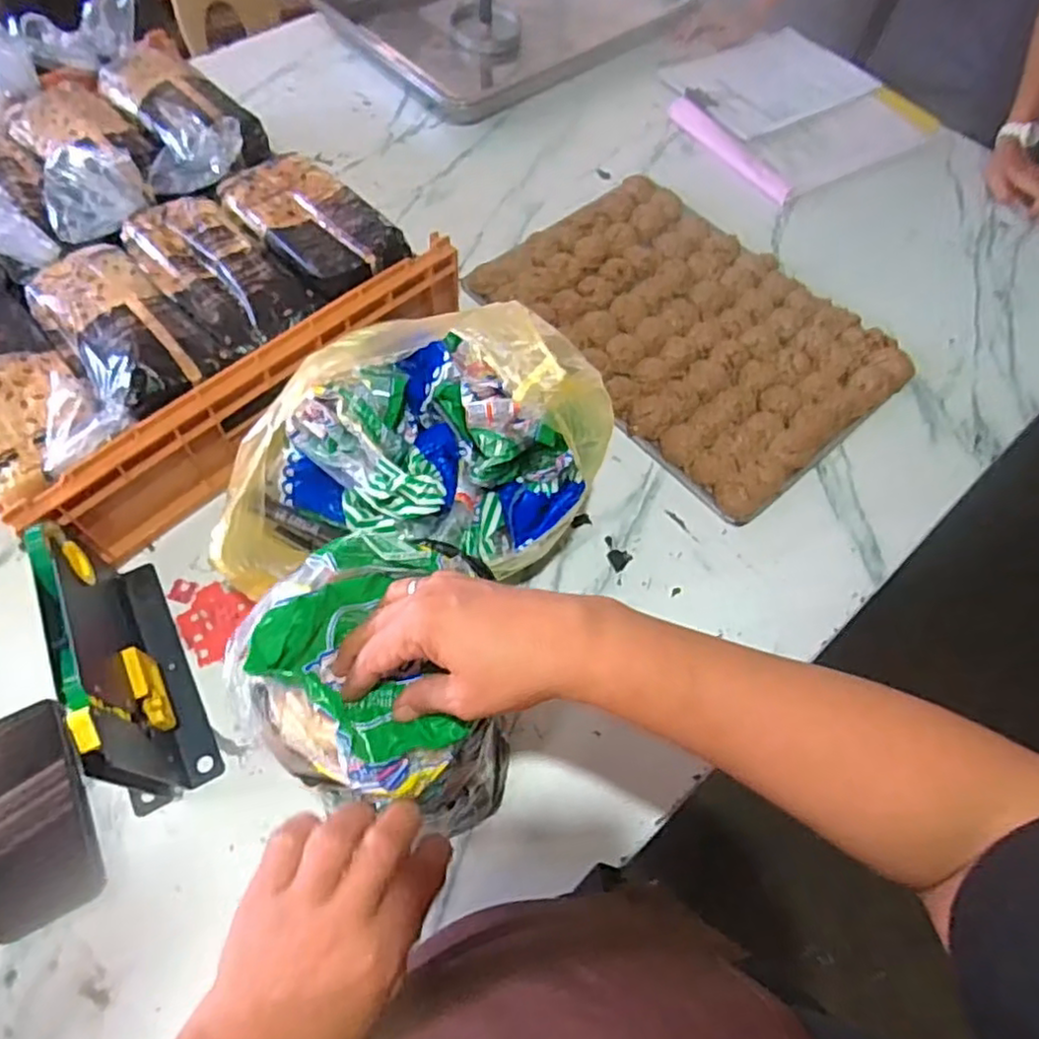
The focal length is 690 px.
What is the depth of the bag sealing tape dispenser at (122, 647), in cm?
54.2
